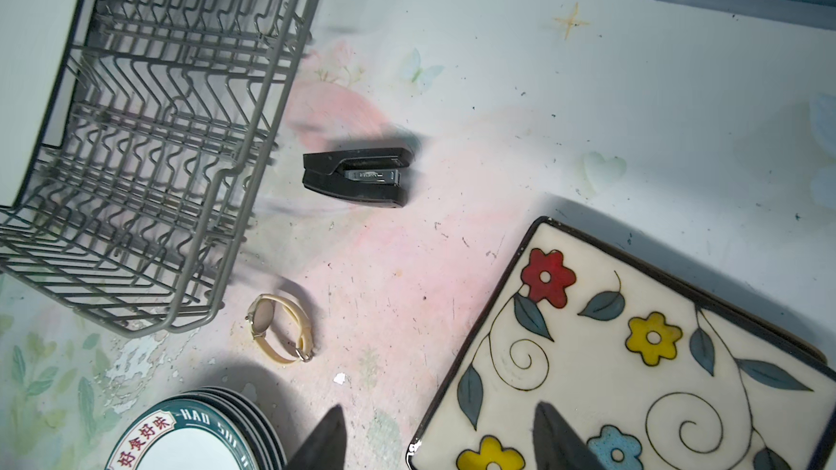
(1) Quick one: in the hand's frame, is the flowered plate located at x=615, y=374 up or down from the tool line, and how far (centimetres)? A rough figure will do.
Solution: The up/down move of the end effector in its own frame that lines it up with the flowered plate located at x=615, y=374 is 10 centimetres down.
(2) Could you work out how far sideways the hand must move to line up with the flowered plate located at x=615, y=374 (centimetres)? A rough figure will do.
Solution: 13 centimetres to the right to line up with the flowered plate located at x=615, y=374.
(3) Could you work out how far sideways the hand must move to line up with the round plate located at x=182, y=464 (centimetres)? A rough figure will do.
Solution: 23 centimetres to the left to line up with the round plate located at x=182, y=464.
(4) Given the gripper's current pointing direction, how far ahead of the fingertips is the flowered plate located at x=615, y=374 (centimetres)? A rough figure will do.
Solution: Something like 10 centimetres.
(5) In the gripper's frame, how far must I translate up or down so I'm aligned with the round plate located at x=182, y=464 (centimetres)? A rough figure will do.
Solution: The TCP, moving up or down in gripper coordinates to center on the round plate located at x=182, y=464, needs to go 22 centimetres down.
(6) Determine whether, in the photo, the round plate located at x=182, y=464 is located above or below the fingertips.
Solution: The round plate located at x=182, y=464 appears below the fingertips in the photo.
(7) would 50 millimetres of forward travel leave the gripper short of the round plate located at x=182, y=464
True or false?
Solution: True.
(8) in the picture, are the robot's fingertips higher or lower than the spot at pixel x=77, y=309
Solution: The robot's fingertips are lower in the picture.
